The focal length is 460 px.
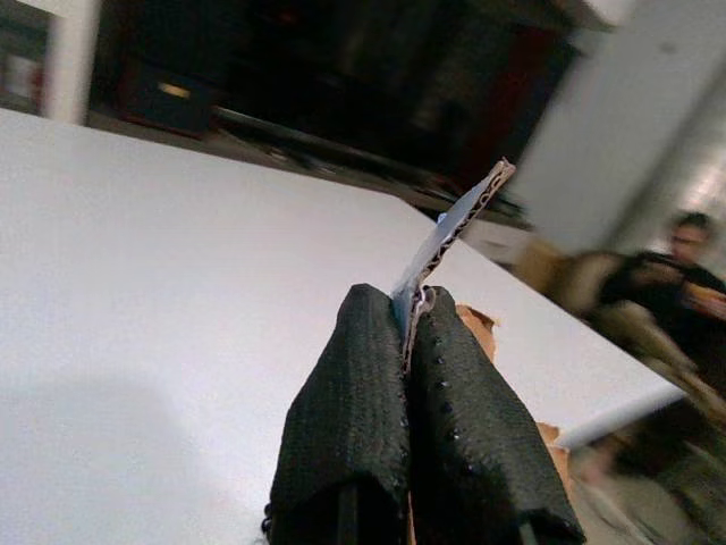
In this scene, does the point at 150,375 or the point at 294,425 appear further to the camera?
the point at 150,375

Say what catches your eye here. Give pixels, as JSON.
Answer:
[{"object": "person", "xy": [689, 274]}]

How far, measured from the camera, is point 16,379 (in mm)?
260

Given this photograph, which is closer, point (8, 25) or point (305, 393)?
point (305, 393)

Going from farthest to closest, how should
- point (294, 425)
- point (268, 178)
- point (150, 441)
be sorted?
point (268, 178) > point (150, 441) > point (294, 425)

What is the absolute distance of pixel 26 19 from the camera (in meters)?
0.92

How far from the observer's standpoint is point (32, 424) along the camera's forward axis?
24.0cm

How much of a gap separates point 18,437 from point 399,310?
247 millimetres

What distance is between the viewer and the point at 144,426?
0.27 m

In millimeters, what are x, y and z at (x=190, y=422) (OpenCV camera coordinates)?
(-107, 92, 280)

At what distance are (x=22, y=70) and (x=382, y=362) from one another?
4.041ft

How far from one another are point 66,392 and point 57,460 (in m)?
0.05

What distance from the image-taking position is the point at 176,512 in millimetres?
227

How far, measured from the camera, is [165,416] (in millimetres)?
277

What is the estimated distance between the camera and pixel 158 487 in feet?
0.77

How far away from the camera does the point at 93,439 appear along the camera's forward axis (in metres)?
0.24

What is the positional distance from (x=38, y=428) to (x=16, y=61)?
104.1cm

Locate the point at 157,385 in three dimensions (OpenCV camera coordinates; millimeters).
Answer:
(-134, 73, 296)
